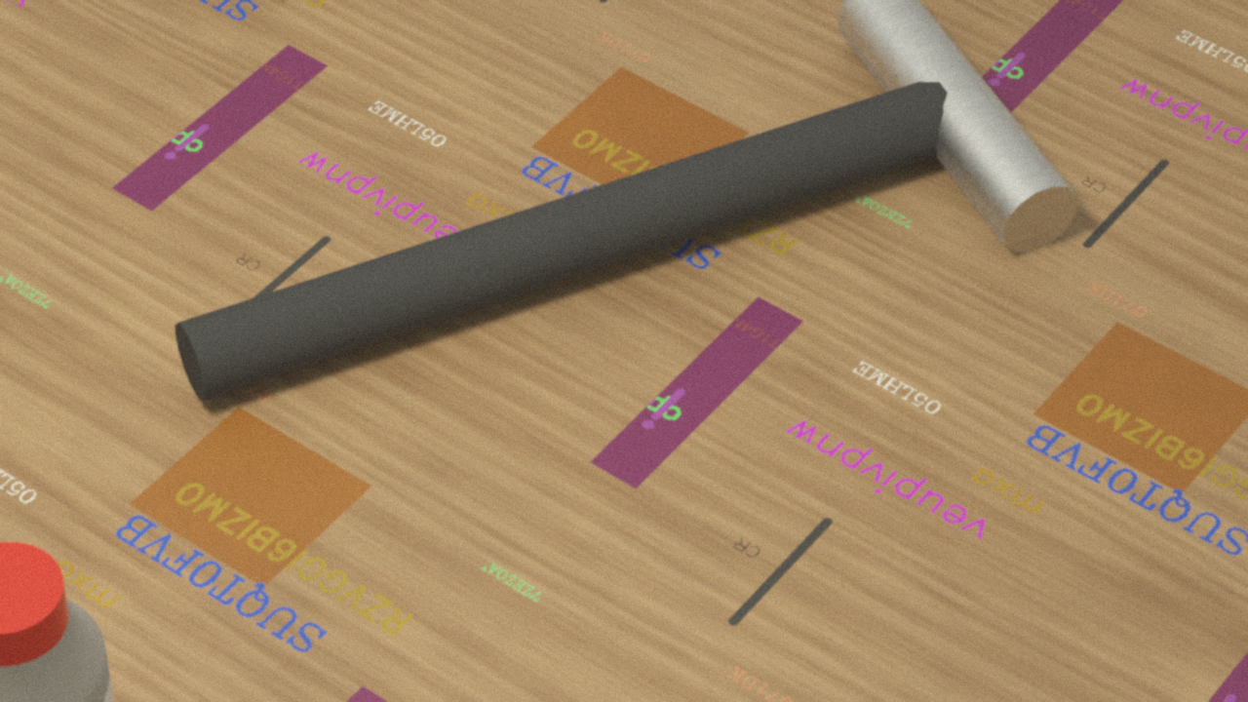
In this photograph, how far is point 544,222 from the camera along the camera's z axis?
1.07 meters

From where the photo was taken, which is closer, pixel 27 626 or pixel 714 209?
pixel 27 626

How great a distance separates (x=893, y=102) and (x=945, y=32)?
4.5cm

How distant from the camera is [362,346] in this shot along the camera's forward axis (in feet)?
3.49

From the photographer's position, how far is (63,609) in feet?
2.91

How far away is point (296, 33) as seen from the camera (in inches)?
46.12

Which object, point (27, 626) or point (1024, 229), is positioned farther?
point (1024, 229)

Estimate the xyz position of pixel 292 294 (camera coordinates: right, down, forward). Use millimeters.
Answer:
(-99, -17, 1053)

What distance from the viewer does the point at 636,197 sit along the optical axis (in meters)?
1.08

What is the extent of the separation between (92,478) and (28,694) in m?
0.16

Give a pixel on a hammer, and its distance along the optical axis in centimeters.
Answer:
(664, 209), 108.5 centimeters

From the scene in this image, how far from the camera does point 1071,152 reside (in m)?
1.14

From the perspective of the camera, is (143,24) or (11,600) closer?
(11,600)

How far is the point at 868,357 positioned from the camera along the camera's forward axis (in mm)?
1073

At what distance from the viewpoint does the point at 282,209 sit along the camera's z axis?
111.4 centimetres

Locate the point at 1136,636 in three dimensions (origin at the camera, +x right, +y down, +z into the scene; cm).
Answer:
(14.6, 8.1, 100.0)

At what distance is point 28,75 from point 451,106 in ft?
0.46

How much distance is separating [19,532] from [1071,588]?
30.5 cm
